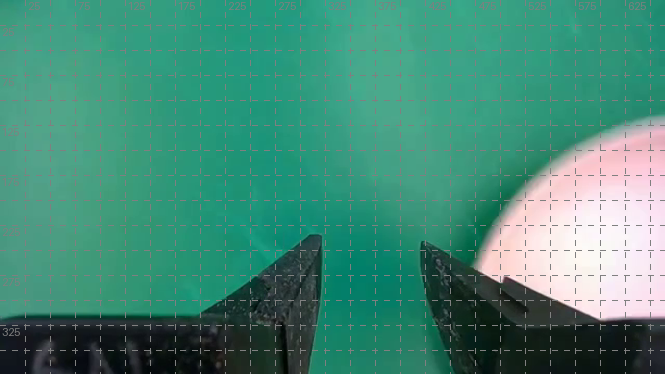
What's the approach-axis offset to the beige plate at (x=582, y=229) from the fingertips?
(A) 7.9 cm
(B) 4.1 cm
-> (B)
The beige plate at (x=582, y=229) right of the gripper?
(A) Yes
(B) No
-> (A)
